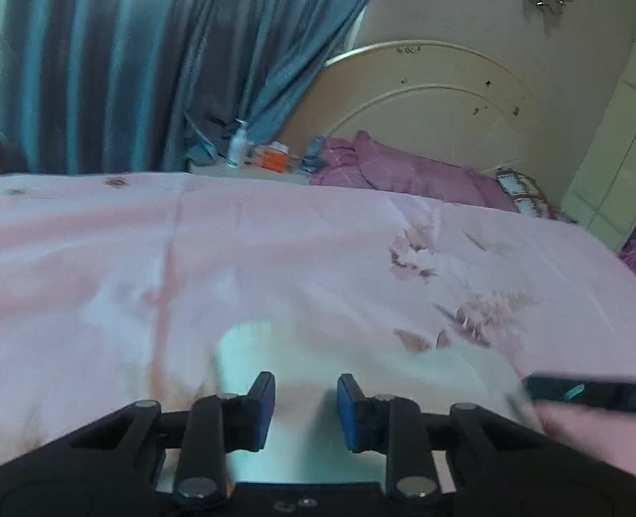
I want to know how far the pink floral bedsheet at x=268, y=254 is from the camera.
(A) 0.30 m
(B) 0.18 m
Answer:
(A) 0.30 m
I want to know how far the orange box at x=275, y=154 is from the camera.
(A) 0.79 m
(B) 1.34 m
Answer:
(B) 1.34 m
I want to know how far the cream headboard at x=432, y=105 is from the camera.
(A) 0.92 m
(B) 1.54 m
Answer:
(B) 1.54 m
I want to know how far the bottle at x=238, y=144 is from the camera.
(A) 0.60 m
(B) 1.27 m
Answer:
(B) 1.27 m
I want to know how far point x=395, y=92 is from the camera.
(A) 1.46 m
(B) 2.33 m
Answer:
(A) 1.46 m
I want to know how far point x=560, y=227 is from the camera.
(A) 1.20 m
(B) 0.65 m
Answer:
(B) 0.65 m
